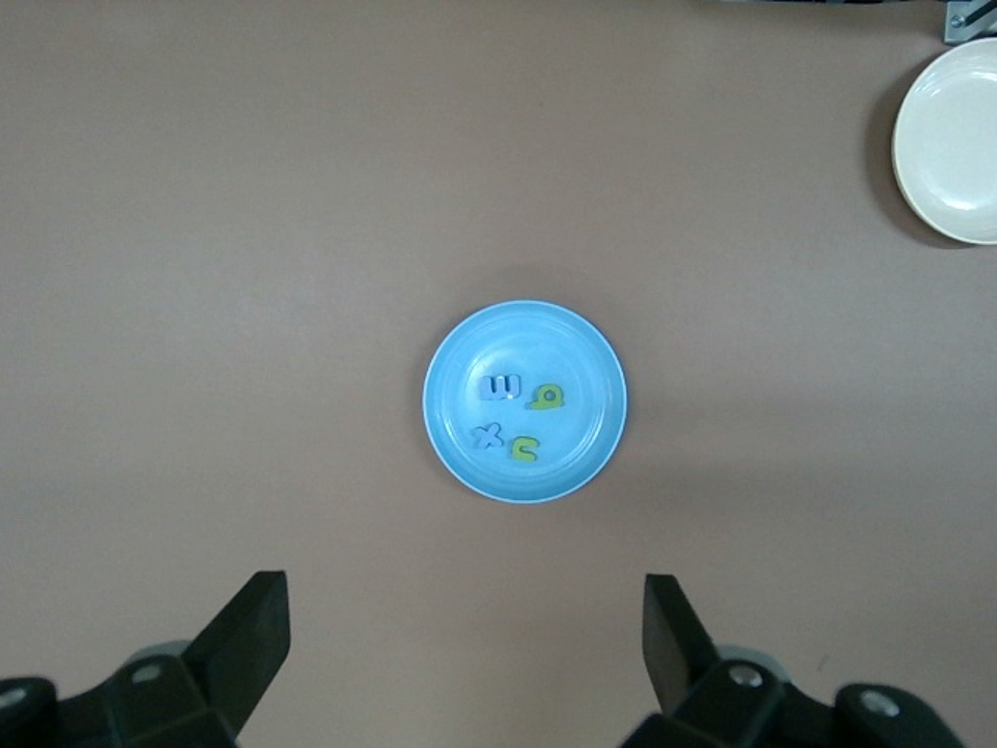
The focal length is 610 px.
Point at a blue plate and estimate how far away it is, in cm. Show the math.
Pixel: (524, 396)
Edge pixels: (424, 402), (625, 402)
Span in pixels = 625 − 424 = 201 px
Real span ≈ 19.8 cm
Depth = focal length × real span ÷ span in pixels = 610 × 19.8 ÷ 201 = 60.1 cm
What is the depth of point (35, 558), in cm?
61.1
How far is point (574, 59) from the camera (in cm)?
60.2
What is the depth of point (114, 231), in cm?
59.7
